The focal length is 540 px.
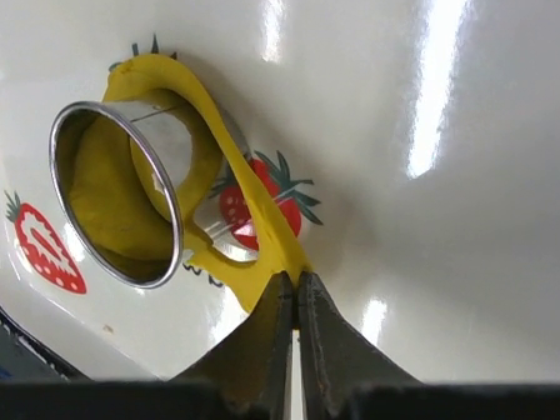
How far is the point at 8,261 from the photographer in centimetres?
32.1

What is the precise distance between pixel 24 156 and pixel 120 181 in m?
0.097

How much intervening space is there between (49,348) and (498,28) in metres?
0.311

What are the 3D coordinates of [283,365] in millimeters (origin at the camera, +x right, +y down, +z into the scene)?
(1, 24, 84)

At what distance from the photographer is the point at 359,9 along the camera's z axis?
13.3 cm

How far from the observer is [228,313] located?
0.696 ft

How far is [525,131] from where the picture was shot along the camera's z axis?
4.68 inches

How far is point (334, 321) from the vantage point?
105 mm

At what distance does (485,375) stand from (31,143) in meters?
0.218

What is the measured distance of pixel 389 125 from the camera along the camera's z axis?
139 mm

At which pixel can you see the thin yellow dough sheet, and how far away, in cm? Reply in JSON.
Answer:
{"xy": [266, 239], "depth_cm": 15.2}

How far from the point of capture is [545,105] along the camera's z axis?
11.4 centimetres

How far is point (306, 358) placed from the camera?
8.7 centimetres

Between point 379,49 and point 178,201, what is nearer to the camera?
point 379,49

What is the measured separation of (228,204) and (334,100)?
53 mm

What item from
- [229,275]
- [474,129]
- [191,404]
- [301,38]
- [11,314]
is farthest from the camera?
[11,314]

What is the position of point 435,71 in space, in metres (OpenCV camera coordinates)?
(0.037, -0.033, 0.127)

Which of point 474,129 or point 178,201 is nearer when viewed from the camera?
point 474,129

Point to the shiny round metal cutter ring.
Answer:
(139, 188)
